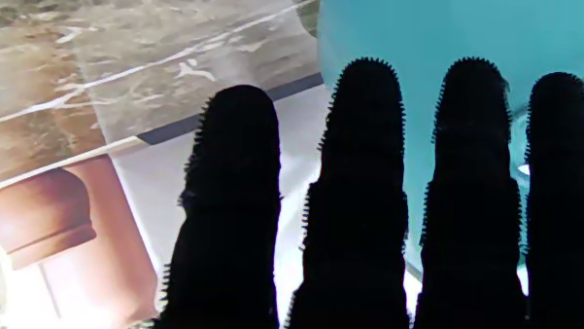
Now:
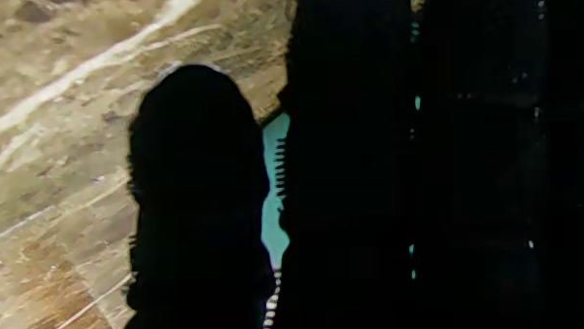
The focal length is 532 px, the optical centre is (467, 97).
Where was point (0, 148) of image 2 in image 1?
out of view
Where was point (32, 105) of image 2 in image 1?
out of view
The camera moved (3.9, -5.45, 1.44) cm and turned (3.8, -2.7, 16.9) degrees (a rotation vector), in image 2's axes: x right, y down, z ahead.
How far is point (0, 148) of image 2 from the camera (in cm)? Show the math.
Same point in image 1: out of view, so can't triangulate
Estimated depth ~ 11.7 cm
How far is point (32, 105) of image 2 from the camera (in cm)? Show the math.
Same point in image 1: out of view, so can't triangulate
Estimated depth ~ 11.2 cm
